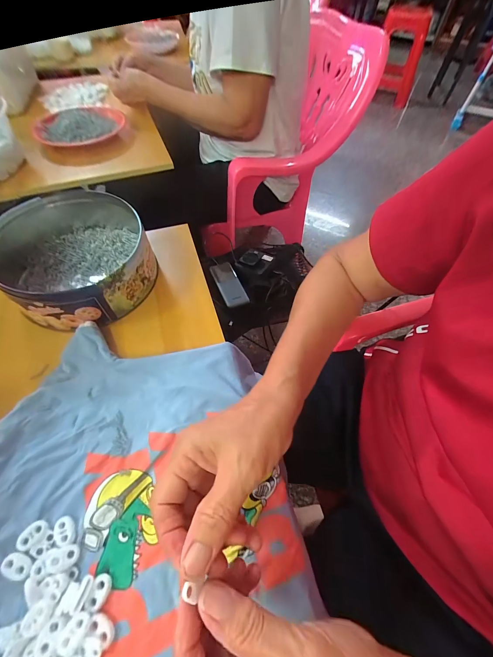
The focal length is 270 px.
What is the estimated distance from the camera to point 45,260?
0.395 m

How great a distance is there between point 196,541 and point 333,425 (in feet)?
0.915

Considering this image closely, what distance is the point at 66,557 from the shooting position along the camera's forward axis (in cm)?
22.0

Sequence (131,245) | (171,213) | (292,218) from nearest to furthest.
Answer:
(131,245)
(171,213)
(292,218)

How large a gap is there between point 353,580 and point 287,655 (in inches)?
11.87

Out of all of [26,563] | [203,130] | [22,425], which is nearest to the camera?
[26,563]

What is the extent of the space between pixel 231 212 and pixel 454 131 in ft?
5.972

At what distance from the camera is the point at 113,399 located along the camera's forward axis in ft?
0.970

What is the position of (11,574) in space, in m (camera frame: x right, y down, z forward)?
(-0.185, 0.193, 0.212)

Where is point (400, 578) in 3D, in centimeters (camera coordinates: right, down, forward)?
(19.5, 31.7, 34.2)

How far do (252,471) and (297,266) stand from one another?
0.595 m

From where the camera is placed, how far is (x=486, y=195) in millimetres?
176

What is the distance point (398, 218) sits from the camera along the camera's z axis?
0.831 feet

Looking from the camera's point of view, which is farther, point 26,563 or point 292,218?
point 292,218

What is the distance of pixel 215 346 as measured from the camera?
0.329 m

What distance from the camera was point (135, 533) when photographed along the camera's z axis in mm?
236

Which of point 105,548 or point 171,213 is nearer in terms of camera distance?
point 105,548

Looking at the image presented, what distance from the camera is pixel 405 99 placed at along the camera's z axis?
76.91 inches

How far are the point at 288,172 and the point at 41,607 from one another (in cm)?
82.2

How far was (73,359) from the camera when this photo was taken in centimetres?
31.4

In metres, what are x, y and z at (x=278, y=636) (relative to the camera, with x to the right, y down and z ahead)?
(0.017, 0.164, 0.144)

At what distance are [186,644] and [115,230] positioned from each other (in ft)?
1.530

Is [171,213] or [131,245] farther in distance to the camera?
[171,213]
